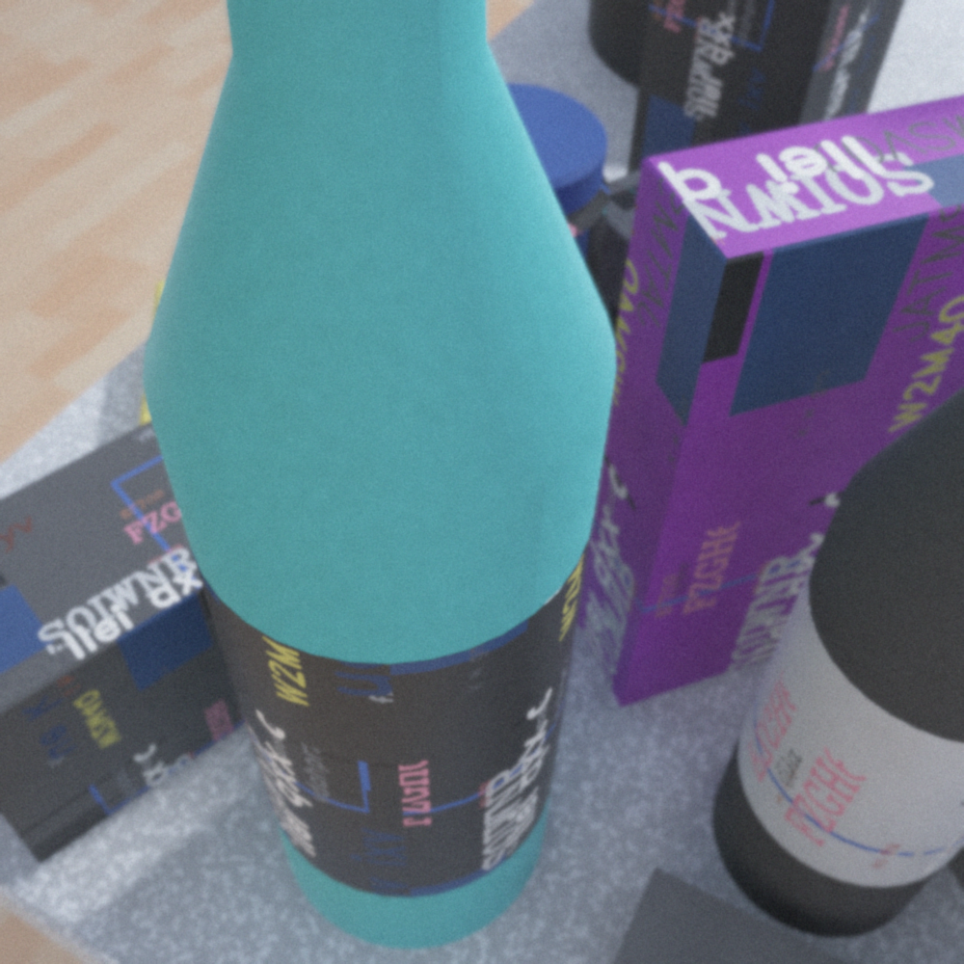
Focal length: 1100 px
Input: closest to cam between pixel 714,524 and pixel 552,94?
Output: Pixel 714,524.
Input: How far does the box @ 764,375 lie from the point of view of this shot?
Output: About 9.4 in.
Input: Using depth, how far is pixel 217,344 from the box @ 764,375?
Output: About 5.3 in.
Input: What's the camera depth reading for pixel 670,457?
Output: About 10.1 in.
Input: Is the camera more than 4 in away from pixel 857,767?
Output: Yes.
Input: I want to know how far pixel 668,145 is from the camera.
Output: About 17.6 in.
